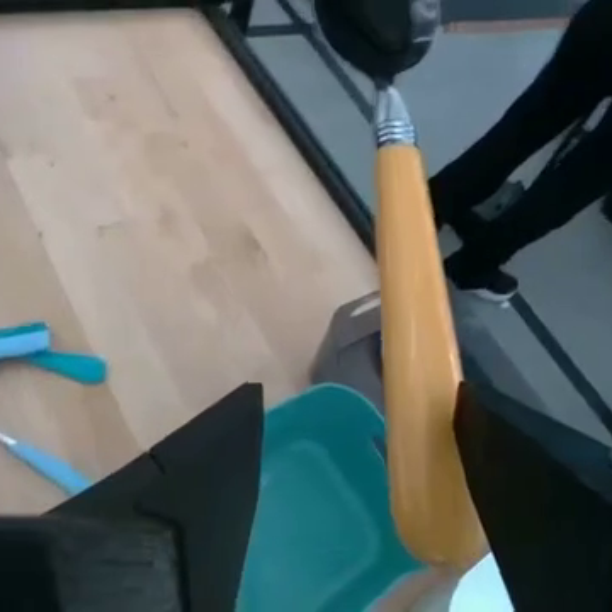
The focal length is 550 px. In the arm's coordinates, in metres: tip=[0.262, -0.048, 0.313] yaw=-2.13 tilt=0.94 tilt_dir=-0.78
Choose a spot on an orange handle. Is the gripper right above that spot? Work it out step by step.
Orange handle: pixel (413, 306)
Where the gripper would land: (183, 578)
Error right in the image ≈ 0.011 m
Error up in the image ≈ 0.020 m
Image right, in the arm's axes = (cos(yaw), sin(yaw)) = (cos(-2.13), sin(-2.13)) = (-0.531, -0.848)
Image up, in the arm's axes = (-sin(yaw), cos(yaw)) = (0.848, -0.531)
Move = error right × image right + error up × image up = 0.011 × (-0.531, -0.848) + 0.020 × (0.848, -0.531) = (0.011, -0.020) m
Target = tip + move = (0.262, -0.048) + (0.011, -0.020) = (0.273, -0.068) m
Distance to move = √(0.011² + (-0.020)²) = 0.023 m
Lined up (within 0.02 m)? 0.023 ≥ 0.02, so no
